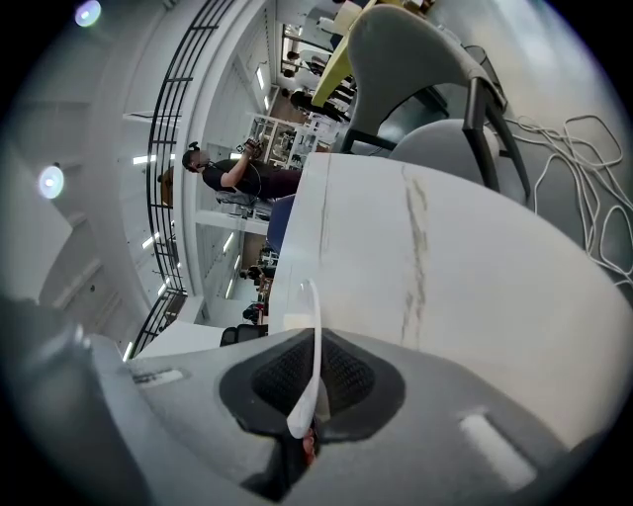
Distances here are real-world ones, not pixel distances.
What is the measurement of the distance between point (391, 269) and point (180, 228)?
349.9 cm

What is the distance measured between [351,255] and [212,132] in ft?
11.360

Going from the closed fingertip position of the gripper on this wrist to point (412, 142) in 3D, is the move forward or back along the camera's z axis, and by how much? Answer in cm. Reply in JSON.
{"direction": "forward", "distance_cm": 27.0}

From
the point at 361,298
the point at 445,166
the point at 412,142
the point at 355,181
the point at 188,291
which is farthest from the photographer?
the point at 188,291

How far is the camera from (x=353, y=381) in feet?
0.214

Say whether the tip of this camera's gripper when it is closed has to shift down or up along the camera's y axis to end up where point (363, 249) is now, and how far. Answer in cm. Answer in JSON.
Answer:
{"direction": "up", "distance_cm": 5.6}

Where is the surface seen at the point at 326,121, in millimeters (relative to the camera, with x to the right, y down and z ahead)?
(224, -3235, 2938)

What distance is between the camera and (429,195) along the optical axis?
6.0 cm

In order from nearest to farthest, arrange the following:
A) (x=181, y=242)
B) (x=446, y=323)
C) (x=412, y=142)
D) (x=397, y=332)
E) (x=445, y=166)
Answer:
(x=446, y=323) < (x=397, y=332) < (x=445, y=166) < (x=412, y=142) < (x=181, y=242)

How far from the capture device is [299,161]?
2.778 meters

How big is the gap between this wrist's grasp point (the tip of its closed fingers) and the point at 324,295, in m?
0.048

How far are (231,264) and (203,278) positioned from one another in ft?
3.447

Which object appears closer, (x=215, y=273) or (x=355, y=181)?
(x=355, y=181)

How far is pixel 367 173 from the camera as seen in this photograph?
0.368ft

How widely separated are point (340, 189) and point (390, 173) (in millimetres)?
74

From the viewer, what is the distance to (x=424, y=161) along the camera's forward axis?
13.32 inches

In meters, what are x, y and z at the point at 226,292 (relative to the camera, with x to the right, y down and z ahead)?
(-2.754, 1.149, 4.031)

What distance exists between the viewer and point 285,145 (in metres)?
2.407

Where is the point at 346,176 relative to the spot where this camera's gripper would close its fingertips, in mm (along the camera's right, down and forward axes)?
(38, -135, 40)

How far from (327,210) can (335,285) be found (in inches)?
3.76

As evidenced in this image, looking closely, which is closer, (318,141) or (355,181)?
(355,181)

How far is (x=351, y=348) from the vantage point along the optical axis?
0.244 ft

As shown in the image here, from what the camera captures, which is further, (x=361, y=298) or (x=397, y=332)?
(x=361, y=298)

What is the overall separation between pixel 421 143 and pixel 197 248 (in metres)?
3.677

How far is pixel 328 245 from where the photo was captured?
16.3 centimetres

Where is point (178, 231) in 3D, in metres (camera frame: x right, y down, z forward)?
(-2.716, -0.433, 2.292)

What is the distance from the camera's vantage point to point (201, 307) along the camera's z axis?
315.9 cm
